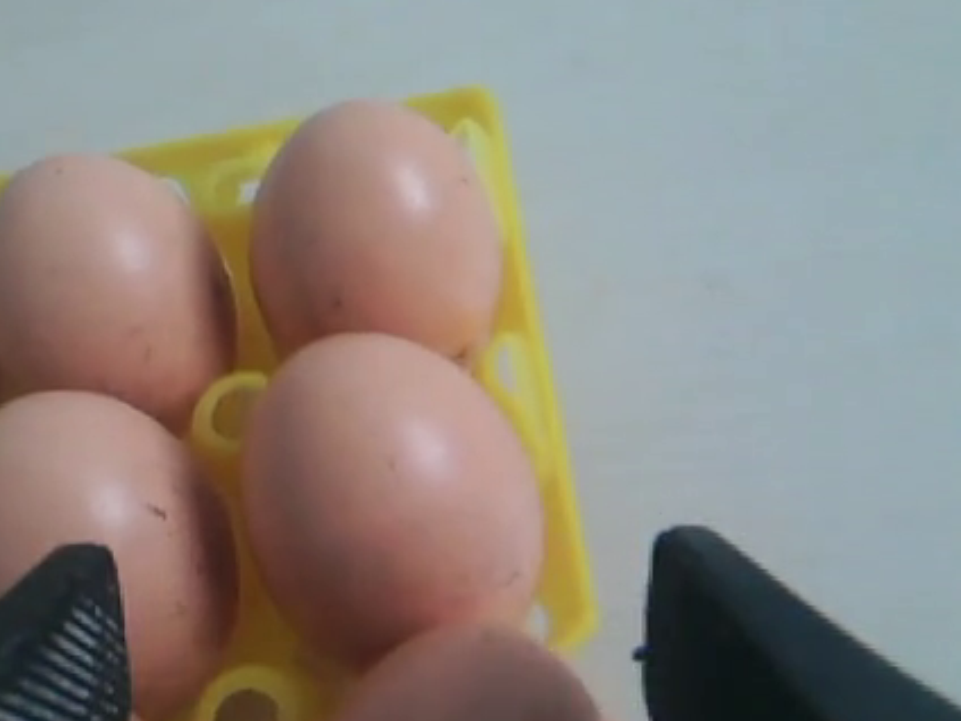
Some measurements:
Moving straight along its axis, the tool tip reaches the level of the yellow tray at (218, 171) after 0.103 meters.
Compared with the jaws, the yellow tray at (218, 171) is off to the left.
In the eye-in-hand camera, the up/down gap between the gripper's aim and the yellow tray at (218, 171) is 0.025 meters up.
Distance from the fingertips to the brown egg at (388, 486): 0.026 meters.
